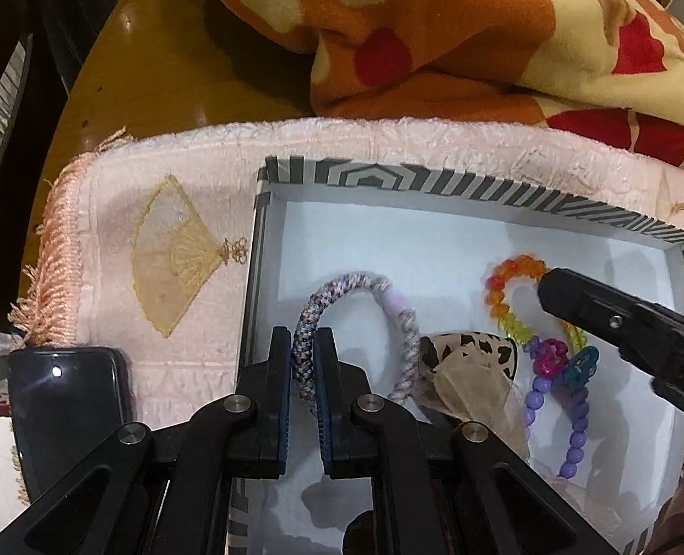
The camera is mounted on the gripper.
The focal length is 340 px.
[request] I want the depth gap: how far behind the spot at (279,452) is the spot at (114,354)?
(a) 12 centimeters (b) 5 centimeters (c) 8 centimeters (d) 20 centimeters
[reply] b
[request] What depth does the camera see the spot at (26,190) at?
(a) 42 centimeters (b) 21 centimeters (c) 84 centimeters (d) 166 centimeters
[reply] b
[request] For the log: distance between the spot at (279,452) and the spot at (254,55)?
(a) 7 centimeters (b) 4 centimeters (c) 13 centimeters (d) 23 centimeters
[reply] d
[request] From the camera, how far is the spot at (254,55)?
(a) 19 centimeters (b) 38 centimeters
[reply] a
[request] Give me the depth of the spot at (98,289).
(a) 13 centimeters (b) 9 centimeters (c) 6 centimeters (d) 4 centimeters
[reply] a
